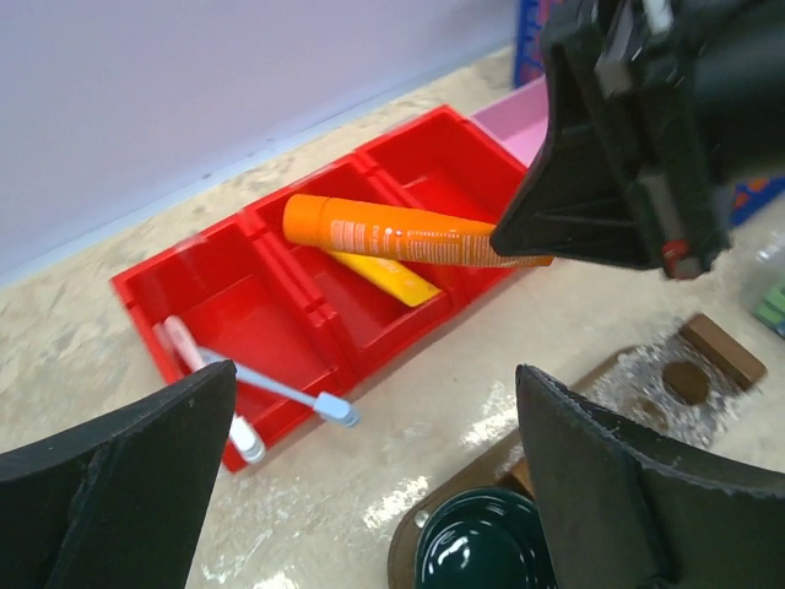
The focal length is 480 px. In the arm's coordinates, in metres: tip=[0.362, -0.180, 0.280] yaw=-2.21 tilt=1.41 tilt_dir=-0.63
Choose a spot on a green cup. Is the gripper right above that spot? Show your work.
Green cup: pixel (483, 540)
Spot straight below the gripper: (395, 514)
Offset right in the image ≈ 0.060 m
Offset up in the image ≈ -0.024 m
Image right, in the arm's axes = (cos(yaw), sin(yaw)) = (cos(-2.21), sin(-2.21)) = (-0.597, -0.803)
Image up, in the arm's axes = (-sin(yaw), cos(yaw)) = (0.803, -0.597)
Move = offset right × image right + offset up × image up = 0.060 × (-0.597, -0.803) + (-0.024) × (0.803, -0.597) = (-0.055, -0.034) m
New position = tip + move = (0.362, -0.180) + (-0.055, -0.034) = (0.307, -0.214) m
Length of the move = √((-0.055)² + (-0.034)²) = 0.065 m
Lined up (within 0.02 m)? 0.065 ≥ 0.02, so no
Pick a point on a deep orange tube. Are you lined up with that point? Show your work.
Deep orange tube: pixel (328, 223)
Spot straight below the gripper: (395, 514)
Offset right in the image ≈ -0.032 m
Offset up in the image ≈ 0.115 m
Image right, in the arm's axes = (cos(yaw), sin(yaw)) = (cos(-2.21), sin(-2.21)) = (-0.597, -0.803)
Image up, in the arm's axes = (-sin(yaw), cos(yaw)) = (0.803, -0.597)
Move = offset right × image right + offset up × image up = -0.032 × (-0.597, -0.803) + 0.115 × (0.803, -0.597) = (0.111, -0.043) m
New position = tip + move = (0.362, -0.180) + (0.111, -0.043) = (0.473, -0.223) m
Length of the move = √(0.111² + (-0.043)²) = 0.119 m
Lined up (within 0.02 m)? 0.119 ≥ 0.02, so no
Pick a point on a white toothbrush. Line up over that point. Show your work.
White toothbrush: pixel (243, 436)
Spot straight below the gripper: (395, 514)
Offset right in the image ≈ -0.105 m
Offset up in the image ≈ 0.040 m
Image right, in the arm's axes = (cos(yaw), sin(yaw)) = (cos(-2.21), sin(-2.21)) = (-0.597, -0.803)
Image up, in the arm's axes = (-sin(yaw), cos(yaw)) = (0.803, -0.597)
Move = offset right × image right + offset up × image up = -0.105 × (-0.597, -0.803) + 0.040 × (0.803, -0.597) = (0.095, 0.060) m
New position = tip + move = (0.362, -0.180) + (0.095, 0.060) = (0.457, -0.120) m
Length of the move = √(0.095² + 0.060²) = 0.112 m
Lined up already (within 0.02 m)? 0.112 ≥ 0.02, so no
